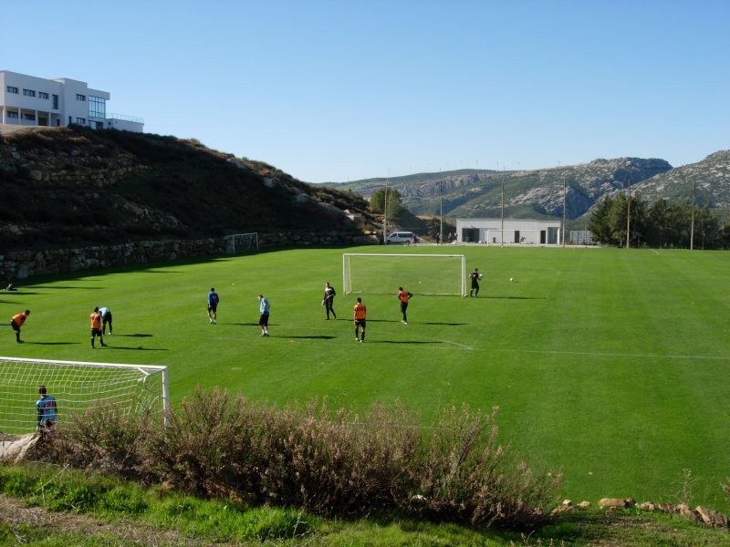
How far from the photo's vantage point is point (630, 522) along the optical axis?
29.8 ft

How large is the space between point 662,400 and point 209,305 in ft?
55.3

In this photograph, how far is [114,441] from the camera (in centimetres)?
980

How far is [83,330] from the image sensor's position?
1006 inches

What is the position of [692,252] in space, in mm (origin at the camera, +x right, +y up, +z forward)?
(33709, 2210, 70125)

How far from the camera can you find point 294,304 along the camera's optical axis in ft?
105

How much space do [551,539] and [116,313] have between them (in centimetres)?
2527

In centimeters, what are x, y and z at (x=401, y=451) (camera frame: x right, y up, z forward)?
(47, -226, 861)

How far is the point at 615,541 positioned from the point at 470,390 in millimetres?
9575

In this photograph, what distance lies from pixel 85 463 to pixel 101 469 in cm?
45

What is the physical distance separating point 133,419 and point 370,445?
3.76 metres

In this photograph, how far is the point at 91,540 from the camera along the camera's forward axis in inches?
299

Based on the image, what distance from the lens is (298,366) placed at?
20.1 meters

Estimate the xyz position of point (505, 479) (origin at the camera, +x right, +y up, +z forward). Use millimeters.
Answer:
(1837, -2693, 8867)

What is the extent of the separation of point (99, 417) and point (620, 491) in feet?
28.5

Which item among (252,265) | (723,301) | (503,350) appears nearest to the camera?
(503,350)

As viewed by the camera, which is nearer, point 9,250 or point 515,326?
point 515,326

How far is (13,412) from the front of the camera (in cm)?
1532

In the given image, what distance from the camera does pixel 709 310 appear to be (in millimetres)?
30484

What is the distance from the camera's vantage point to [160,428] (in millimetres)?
9438

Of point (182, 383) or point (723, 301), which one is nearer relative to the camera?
point (182, 383)

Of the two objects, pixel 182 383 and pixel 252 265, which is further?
pixel 252 265

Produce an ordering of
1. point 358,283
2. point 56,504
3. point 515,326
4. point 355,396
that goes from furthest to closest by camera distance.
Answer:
point 358,283 > point 515,326 > point 355,396 > point 56,504
